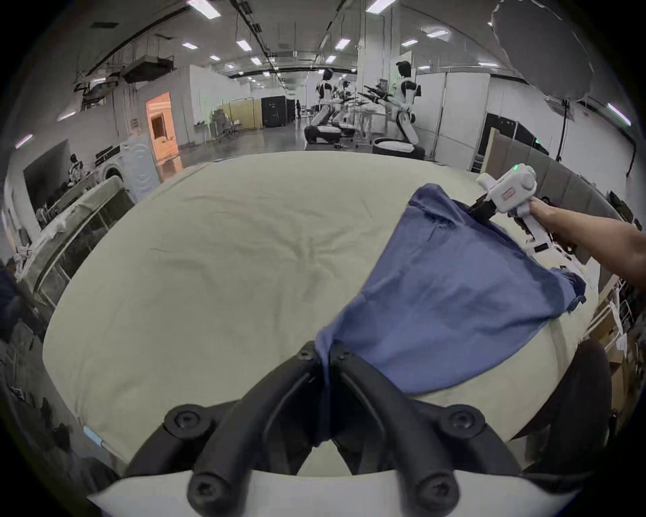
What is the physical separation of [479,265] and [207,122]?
7342 millimetres

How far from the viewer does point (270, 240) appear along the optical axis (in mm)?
331

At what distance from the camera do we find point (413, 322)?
0.595ft

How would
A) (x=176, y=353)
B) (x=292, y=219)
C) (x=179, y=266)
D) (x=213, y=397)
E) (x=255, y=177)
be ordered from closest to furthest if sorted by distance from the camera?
(x=213, y=397) < (x=176, y=353) < (x=179, y=266) < (x=292, y=219) < (x=255, y=177)

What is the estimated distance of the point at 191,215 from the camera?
1.334 ft

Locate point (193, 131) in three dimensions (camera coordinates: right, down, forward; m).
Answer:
(-4.201, -4.144, 4.339)

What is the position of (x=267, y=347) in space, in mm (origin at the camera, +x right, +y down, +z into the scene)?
(-62, 98, 192)

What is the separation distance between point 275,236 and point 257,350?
0.208 metres

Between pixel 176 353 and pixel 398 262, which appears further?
pixel 398 262

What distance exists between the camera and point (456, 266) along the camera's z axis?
0.273m

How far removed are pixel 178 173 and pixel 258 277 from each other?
95.2 cm

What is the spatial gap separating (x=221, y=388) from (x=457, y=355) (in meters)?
0.253

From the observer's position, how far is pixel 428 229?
13.79 inches

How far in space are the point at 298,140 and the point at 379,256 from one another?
4480 mm

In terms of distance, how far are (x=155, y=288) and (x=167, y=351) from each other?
0.129 metres

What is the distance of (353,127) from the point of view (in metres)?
3.937

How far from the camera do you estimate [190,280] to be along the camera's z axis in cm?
25.7

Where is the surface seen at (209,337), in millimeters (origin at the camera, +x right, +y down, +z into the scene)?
(-139, 96, 195)

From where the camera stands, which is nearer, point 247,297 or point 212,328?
point 212,328

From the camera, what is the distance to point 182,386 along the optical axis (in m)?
0.145

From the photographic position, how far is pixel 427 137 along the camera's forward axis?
2771 mm

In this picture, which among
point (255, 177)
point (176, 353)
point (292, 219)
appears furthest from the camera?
point (255, 177)

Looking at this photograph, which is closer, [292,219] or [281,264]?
[281,264]
